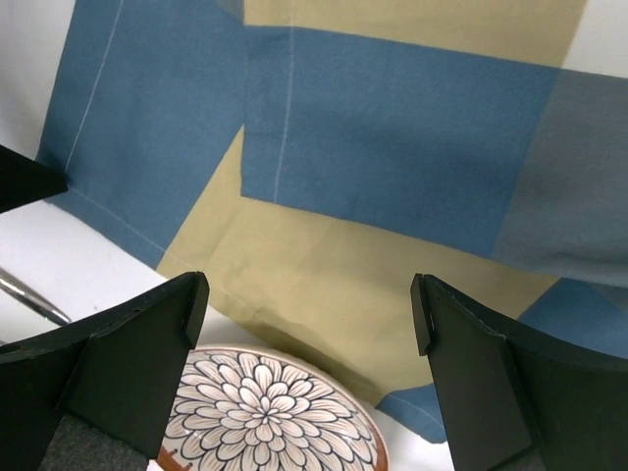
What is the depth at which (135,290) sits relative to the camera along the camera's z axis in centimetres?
29.7

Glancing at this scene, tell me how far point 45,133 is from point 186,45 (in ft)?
0.389

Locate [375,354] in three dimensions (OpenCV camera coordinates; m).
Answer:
(0.037, 0.085, 0.267)

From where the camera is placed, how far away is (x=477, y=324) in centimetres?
9.3

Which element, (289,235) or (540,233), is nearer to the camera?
(540,233)

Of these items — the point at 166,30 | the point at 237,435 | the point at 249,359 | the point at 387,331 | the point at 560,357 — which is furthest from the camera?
the point at 237,435

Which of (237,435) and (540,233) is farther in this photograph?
(237,435)

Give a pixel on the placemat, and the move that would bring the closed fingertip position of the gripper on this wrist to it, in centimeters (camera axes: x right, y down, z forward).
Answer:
[392, 128], offset (4.2, -7.4, 5.1)

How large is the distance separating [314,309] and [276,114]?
130 mm

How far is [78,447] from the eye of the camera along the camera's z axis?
3.07 inches

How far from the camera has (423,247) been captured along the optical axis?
22.7 centimetres

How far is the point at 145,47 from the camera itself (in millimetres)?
210

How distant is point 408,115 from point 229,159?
0.106m

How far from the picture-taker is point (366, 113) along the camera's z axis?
0.655 feet

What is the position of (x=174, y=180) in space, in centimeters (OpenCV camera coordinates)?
(-9.4, -3.3, 24.3)

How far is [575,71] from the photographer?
172mm

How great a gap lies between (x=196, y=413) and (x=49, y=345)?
0.963 ft

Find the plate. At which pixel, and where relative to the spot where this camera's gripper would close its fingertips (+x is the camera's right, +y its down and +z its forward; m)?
[265, 417], offset (-0.042, 0.136, 0.173)

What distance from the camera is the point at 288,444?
1.092ft
